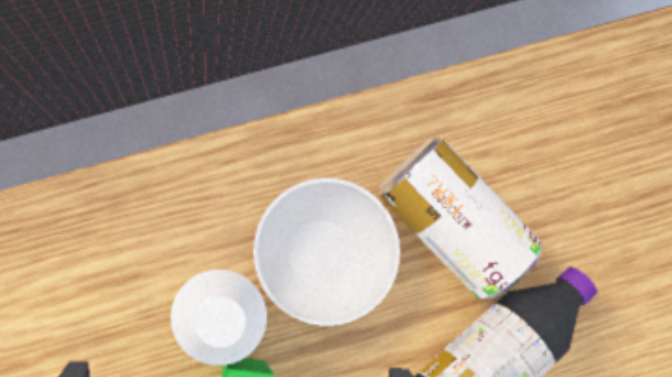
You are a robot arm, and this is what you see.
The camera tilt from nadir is 12 degrees.
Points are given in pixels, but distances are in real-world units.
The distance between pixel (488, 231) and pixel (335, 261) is 12cm.
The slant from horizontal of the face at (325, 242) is 0 degrees.
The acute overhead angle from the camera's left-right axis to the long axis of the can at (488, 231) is 46 degrees.
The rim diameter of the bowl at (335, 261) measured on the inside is 11cm.
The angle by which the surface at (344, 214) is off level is 39 degrees.
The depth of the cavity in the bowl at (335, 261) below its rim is 4cm.
